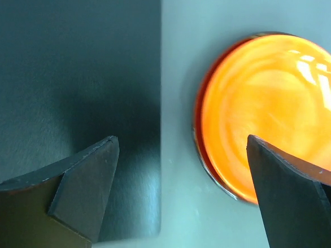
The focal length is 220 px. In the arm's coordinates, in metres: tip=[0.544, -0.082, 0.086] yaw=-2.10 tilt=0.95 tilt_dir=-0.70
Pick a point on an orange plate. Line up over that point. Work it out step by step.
Orange plate: at (278, 113)
Spot straight below the gripper: (168, 137)
Gap right in the image ~ 0.107 m
Gap up in the image ~ 0.022 m
Image right, in the arm's axes = (cos(yaw), sin(yaw)) = (cos(-2.10), sin(-2.10)) = (-0.505, -0.863)
Image up, in the arm's axes = (-sin(yaw), cos(yaw)) = (0.863, -0.505)
Move = gap right * image right + gap up * image up = 0.107 * (-0.505, -0.863) + 0.022 * (0.863, -0.505) = (-0.035, -0.103) m
New position = tip + move = (0.544, -0.082) + (-0.035, -0.103) = (0.509, -0.185) m
Distance to move = sqrt((-0.035)**2 + (-0.103)**2) = 0.109 m
Lined up before moving (within 0.02 m)? 0.109 >= 0.02, so no
